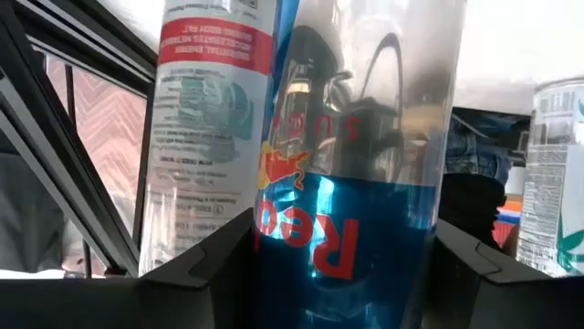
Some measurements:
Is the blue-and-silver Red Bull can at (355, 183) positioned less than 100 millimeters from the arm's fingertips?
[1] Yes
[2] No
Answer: 1
